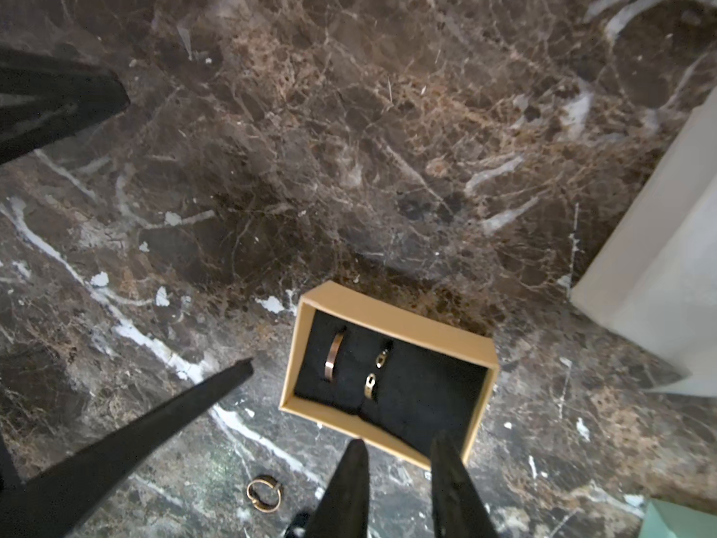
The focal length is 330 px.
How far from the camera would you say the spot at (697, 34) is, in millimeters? Close to 96 mm.
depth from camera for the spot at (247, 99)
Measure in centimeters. It's roughly 15.0 cm from the lens.
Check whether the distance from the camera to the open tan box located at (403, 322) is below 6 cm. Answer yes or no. no
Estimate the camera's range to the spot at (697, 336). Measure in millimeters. Roughly 77 mm.
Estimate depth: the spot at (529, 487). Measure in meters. Roughly 0.138 m from the viewpoint.
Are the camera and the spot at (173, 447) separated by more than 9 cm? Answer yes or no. yes
